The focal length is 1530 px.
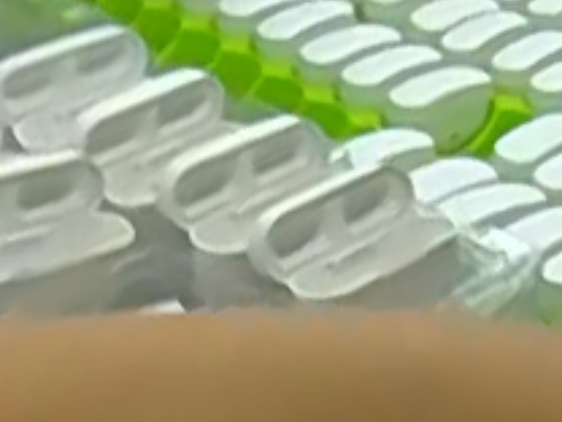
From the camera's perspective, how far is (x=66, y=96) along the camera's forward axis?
575mm

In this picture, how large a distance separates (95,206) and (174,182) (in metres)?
0.032

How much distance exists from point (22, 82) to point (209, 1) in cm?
25.8

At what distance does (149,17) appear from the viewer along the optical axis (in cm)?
81.3

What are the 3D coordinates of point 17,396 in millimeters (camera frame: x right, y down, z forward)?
(-49, 35, 295)

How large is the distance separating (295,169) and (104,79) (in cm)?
9.6

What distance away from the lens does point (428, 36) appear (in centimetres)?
80.0

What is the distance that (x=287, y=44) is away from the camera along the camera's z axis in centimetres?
77.8

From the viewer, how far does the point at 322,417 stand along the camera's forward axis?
0.927 feet

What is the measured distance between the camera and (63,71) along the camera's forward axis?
571 mm

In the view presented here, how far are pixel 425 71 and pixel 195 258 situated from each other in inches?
11.34

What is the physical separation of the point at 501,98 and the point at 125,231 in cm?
31.1

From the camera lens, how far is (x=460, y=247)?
0.494 metres

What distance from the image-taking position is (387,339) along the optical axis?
28.0 cm

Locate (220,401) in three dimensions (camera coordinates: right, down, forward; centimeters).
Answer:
(-1.1, 3.5, 28.7)

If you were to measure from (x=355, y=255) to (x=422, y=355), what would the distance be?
0.217 meters

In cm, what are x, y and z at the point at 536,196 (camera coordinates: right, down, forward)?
(11.2, -0.6, 66.2)

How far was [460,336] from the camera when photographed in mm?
279
